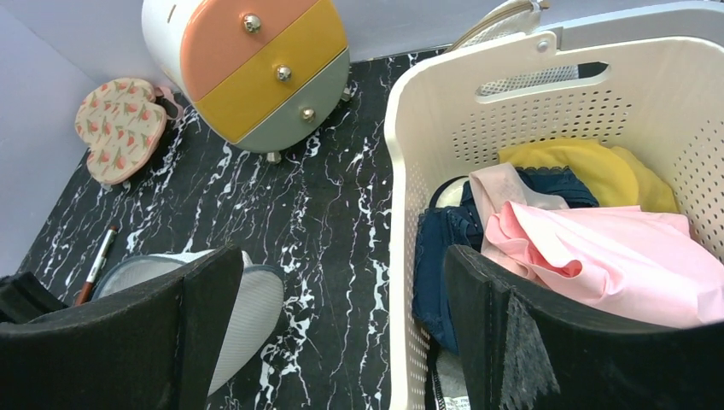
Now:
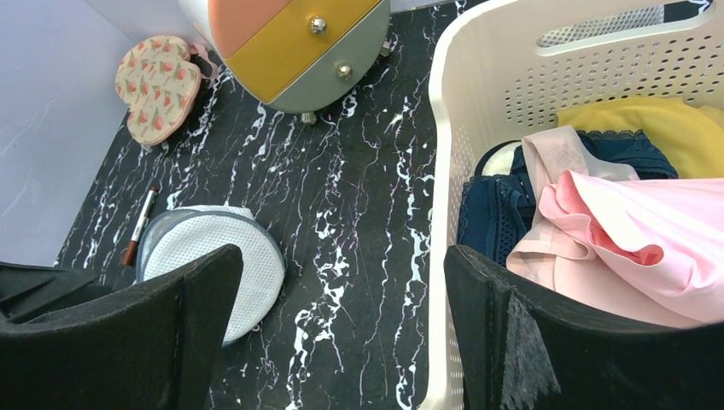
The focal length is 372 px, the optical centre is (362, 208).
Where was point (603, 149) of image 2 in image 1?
[538, 183]
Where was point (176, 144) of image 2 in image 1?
[138, 183]
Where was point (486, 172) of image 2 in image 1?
[439, 205]
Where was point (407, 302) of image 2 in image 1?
[371, 331]
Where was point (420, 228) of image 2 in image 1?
[381, 259]
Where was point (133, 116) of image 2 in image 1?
[94, 155]
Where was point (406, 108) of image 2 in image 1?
[366, 148]
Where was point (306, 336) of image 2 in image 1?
[272, 371]
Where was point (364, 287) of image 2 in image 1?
[329, 318]
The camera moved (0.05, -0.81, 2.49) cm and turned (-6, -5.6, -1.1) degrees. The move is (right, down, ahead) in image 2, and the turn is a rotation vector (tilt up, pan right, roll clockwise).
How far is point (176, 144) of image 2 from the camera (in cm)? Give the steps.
Same point in image 1: (138, 183)
Lens distortion: small
With the camera's turn undone = (138, 183) rotated by (6, 5.6, 1.1) degrees = (183, 142)
Shift in x = 183 - 176 = 7 px, too small to triangulate
Estimated depth ≈ 69.2 cm
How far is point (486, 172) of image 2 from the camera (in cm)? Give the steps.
Same point in image 1: (439, 205)
Lens distortion: small
With the camera's turn undone = (439, 205) rotated by (6, 5.6, 1.1) degrees = (479, 167)
Shift in x = 479 - 486 = -7 px, too small to triangulate
Estimated depth ≈ 37.5 cm
